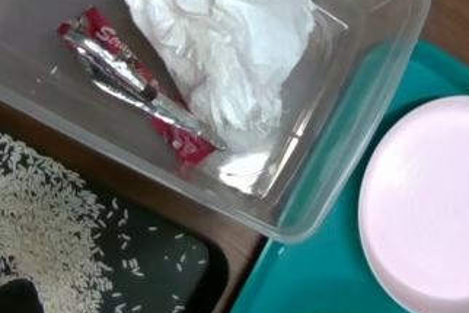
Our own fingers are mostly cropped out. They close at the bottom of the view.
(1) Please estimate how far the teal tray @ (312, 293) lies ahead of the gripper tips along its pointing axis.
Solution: 214 mm
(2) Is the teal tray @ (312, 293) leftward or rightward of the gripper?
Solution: Right
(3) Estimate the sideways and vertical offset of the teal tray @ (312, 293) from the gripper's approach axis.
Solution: Right: 34 mm, down: 204 mm
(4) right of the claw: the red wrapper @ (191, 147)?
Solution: Nope
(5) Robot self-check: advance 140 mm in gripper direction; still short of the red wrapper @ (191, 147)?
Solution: Yep
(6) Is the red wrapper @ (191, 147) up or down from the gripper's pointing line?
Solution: Down
